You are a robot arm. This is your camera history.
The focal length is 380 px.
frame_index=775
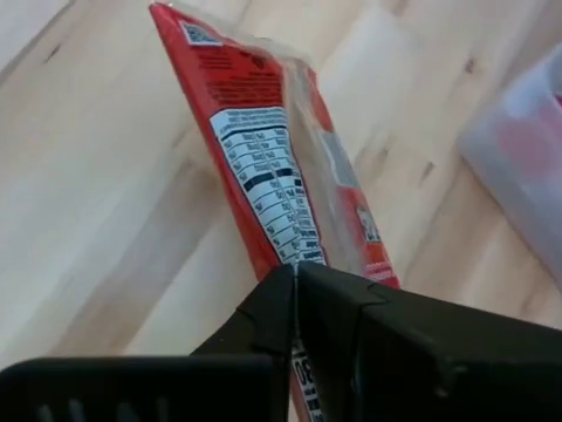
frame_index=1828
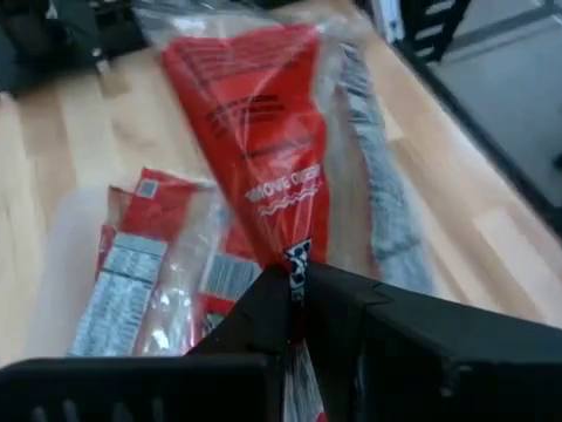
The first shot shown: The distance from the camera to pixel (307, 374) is 0.092 m.
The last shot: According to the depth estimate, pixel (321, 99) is 0.119 m from the camera.
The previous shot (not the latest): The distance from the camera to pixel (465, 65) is 0.259 m.
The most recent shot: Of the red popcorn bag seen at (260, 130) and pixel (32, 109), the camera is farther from pixel (32, 109).
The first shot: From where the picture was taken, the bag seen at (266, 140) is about 0.131 m away.
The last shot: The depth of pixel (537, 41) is 1.429 m.
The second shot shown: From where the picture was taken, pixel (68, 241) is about 0.335 m away.
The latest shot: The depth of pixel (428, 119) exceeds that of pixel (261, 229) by 0.310 m.
